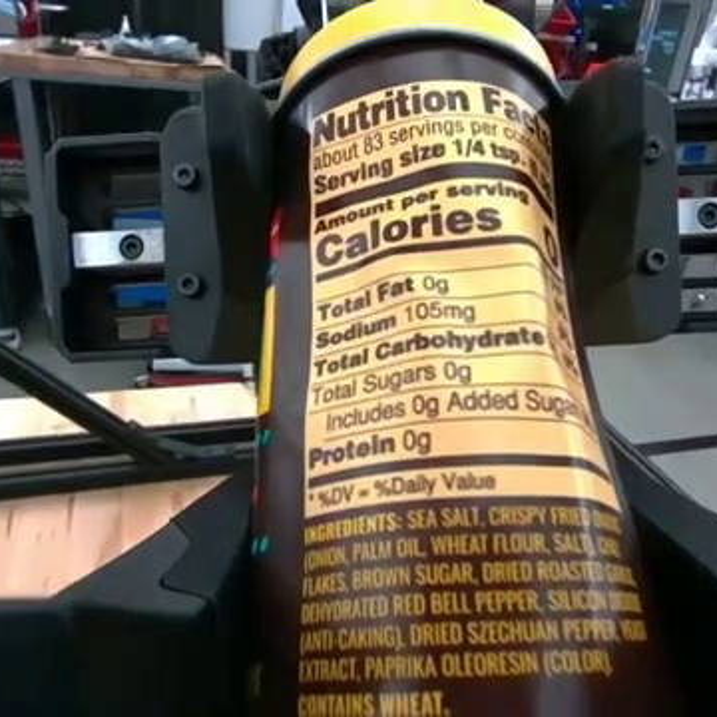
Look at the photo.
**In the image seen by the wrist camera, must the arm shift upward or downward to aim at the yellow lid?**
up

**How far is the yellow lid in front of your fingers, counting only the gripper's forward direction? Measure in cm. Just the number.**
1.2

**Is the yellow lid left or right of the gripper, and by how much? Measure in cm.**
left 1.7

